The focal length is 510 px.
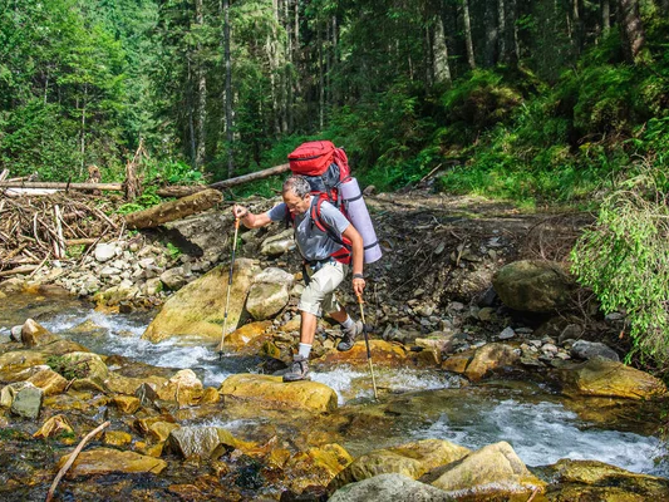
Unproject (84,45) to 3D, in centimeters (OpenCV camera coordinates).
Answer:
(-1847, -1519, 3815)

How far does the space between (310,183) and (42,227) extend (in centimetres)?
1087

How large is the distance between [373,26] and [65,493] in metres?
20.8

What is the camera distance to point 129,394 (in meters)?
5.45

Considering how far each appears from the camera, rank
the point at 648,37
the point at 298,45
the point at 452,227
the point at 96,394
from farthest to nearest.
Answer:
the point at 298,45 > the point at 648,37 > the point at 452,227 > the point at 96,394

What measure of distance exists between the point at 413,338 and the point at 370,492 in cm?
450

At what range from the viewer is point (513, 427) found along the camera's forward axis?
15.7ft

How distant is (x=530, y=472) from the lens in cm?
369

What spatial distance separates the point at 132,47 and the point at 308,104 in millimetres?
45963

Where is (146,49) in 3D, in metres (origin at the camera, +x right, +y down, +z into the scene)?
(-23.09, -24.74, 63.09)

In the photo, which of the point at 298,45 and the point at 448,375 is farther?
the point at 298,45

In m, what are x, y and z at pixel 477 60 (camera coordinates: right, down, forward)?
(7.93, -10.53, 27.97)

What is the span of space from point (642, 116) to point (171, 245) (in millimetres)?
10809

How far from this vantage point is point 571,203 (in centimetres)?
949

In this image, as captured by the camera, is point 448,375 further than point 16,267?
No

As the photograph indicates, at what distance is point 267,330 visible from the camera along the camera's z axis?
7.94 meters

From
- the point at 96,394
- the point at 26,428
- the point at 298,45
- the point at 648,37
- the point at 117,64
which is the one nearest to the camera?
the point at 26,428

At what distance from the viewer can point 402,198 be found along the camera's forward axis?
1305 cm

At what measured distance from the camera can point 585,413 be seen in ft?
16.2

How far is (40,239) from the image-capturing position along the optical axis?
44.0ft

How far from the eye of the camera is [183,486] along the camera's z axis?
11.7 ft

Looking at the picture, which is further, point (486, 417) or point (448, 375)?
point (448, 375)

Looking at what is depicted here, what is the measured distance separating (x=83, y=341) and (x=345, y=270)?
498cm
